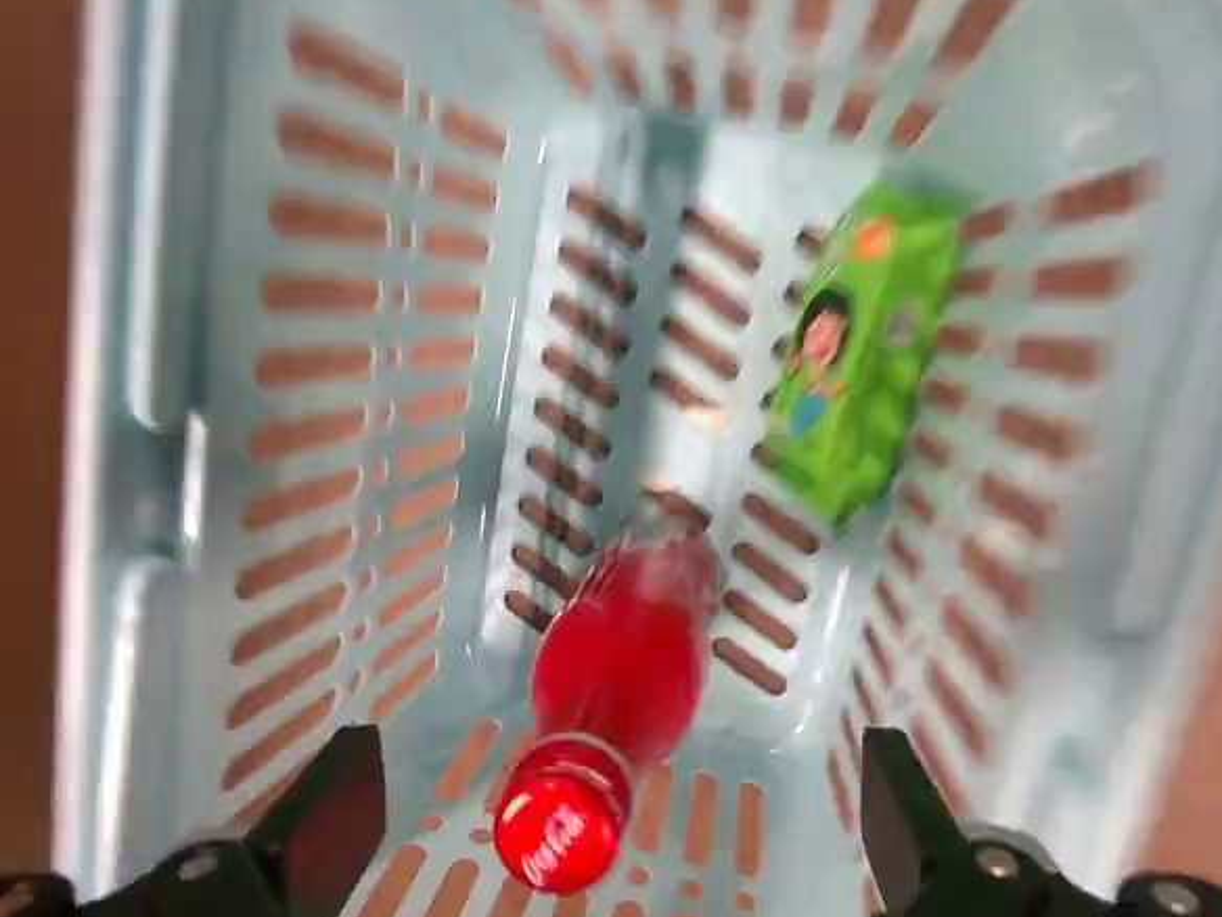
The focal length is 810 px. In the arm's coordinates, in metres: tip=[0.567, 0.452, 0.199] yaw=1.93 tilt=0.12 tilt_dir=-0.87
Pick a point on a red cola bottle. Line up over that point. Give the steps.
Red cola bottle: pixel (618, 666)
Where the gripper would land: (673, 605)
Offset right in the picture ~ -0.011 m
Offset up in the picture ~ -0.007 m
Picture right, in the arm's axes = (cos(yaw), sin(yaw)) = (cos(1.93), sin(1.93)) = (-0.352, 0.936)
Picture up, in the arm's axes = (-sin(yaw), cos(yaw)) = (-0.936, -0.352)
Move = offset right * picture right + offset up * picture up = -0.011 * (-0.352, 0.936) + (-0.007) * (-0.936, -0.352) = (0.010, -0.008) m
Target = tip + move = (0.567, 0.452) + (0.010, -0.008) = (0.577, 0.444) m
Distance to move = sqrt(0.010**2 + (-0.008)**2) = 0.013 m
Lined up already (within 0.02 m)? 0.013 < 0.02, so yes
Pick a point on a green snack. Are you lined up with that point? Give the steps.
Green snack: pixel (858, 354)
Where the gripper would land: (673, 605)
Offset right in the picture ~ 0.056 m
Offset up in the picture ~ 0.067 m
Picture right, in the arm's axes = (cos(yaw), sin(yaw)) = (cos(1.93), sin(1.93)) = (-0.352, 0.936)
Picture up, in the arm's axes = (-sin(yaw), cos(yaw)) = (-0.936, -0.352)
Move = offset right * picture right + offset up * picture up = 0.056 * (-0.352, 0.936) + 0.067 * (-0.936, -0.352) = (-0.082, 0.029) m
Target = tip + move = (0.567, 0.452) + (-0.082, 0.029) = (0.485, 0.481) m
Distance to move = sqrt((-0.082)**2 + 0.029**2) = 0.087 m
Lined up (within 0.02 m)? 0.087 >= 0.02, so no
